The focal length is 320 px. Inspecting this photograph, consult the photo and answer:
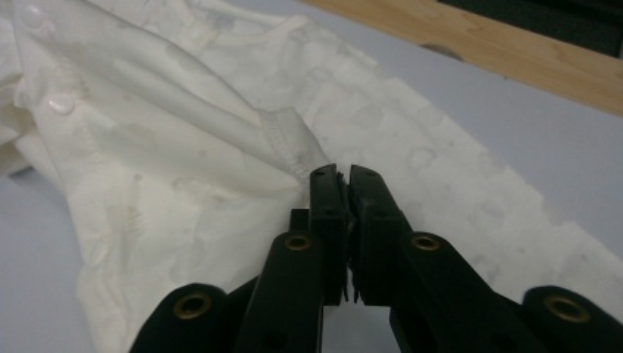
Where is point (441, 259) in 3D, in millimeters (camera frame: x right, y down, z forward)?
(27, 17, 66)

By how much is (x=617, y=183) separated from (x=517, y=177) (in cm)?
5.7

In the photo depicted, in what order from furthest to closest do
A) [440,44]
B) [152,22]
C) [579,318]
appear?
[440,44]
[152,22]
[579,318]

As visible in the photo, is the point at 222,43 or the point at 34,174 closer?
the point at 34,174

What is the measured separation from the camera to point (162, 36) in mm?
233

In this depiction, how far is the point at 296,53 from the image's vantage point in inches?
8.88

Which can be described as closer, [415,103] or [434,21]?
[415,103]

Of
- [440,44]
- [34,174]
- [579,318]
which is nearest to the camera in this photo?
[579,318]

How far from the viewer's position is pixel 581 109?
209 millimetres

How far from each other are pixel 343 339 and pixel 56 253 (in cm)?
14.0

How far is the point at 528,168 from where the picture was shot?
0.183 m

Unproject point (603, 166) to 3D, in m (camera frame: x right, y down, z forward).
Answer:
(0.171, -0.005, 0.185)

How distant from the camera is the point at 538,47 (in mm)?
270

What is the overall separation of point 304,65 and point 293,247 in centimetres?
17.5

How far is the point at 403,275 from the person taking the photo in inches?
2.73

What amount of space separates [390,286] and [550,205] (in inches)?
5.68

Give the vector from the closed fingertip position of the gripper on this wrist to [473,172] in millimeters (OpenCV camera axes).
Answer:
(83, -8, 67)

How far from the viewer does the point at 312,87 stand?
21.0 cm

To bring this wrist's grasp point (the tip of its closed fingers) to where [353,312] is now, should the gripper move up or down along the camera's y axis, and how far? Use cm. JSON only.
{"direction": "down", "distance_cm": 5.3}

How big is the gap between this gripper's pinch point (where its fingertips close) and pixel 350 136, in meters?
0.085

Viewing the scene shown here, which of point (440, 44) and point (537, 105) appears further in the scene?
point (440, 44)

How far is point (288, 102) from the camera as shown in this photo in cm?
20.2

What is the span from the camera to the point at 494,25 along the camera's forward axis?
0.284m

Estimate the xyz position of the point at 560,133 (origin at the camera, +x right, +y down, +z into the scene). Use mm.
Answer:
(156, -27, 197)

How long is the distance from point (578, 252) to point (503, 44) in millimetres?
191

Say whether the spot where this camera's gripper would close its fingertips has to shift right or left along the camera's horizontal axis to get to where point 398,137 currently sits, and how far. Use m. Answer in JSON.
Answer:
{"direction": "right", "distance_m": 0.044}

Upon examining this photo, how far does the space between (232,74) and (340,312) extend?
0.161 metres
